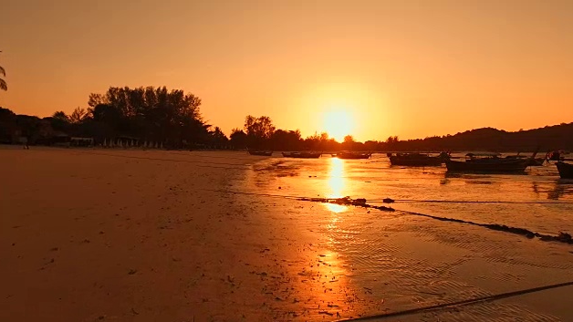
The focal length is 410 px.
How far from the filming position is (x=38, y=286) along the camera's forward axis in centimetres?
536

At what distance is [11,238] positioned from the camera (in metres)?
7.38

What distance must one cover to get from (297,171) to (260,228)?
34.5 m

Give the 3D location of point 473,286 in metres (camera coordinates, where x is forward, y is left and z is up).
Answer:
(6.44, -2.96, -2.00)

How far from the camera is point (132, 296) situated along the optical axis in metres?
5.31

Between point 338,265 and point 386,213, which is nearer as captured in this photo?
point 338,265

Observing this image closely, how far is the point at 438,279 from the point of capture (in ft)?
22.3

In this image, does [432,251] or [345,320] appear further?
[432,251]

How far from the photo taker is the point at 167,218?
420 inches

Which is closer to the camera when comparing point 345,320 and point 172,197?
point 345,320

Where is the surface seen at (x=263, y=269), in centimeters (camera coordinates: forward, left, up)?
(687, 39, -184)

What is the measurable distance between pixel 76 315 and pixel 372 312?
3577 mm

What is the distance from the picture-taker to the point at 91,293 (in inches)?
208

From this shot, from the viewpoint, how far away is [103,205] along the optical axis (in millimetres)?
11414

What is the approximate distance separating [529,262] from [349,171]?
42448 millimetres

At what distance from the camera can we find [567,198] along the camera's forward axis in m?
21.9

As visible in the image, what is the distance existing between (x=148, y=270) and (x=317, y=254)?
11.2 ft

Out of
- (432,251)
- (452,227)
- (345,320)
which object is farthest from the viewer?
(452,227)

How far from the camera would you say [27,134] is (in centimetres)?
6846

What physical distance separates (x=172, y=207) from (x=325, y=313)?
8476 millimetres

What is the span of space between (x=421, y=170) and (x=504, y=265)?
1974 inches

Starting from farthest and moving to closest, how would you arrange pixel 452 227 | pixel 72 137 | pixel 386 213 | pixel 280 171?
pixel 72 137, pixel 280 171, pixel 386 213, pixel 452 227

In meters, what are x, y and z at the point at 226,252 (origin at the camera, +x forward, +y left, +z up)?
(7.81, 1.15, -1.76)
